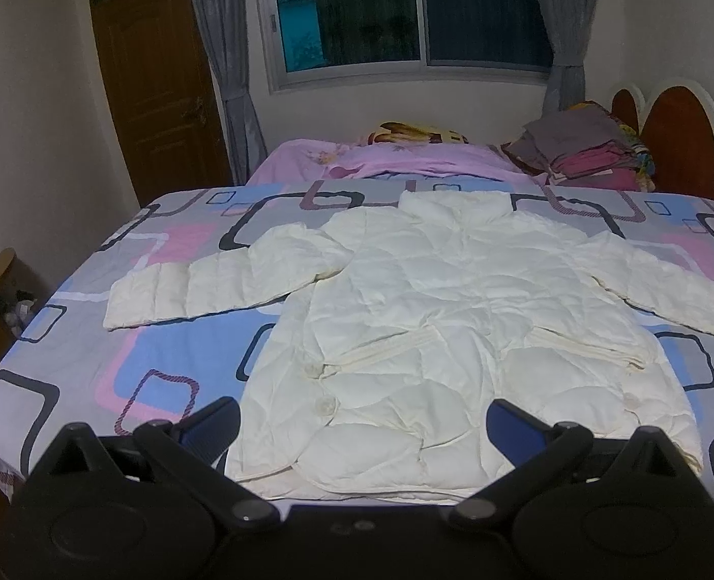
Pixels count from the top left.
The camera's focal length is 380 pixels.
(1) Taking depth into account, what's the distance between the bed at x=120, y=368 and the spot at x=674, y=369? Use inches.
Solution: about 31.0 in
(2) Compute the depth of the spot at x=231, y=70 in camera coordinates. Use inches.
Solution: about 69.2 in
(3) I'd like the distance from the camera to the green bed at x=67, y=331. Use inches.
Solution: no green bed in this image
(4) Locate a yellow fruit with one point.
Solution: not found
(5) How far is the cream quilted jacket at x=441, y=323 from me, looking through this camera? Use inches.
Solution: about 18.0 in
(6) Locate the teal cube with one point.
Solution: not in view
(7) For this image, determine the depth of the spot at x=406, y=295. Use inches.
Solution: about 20.7 in
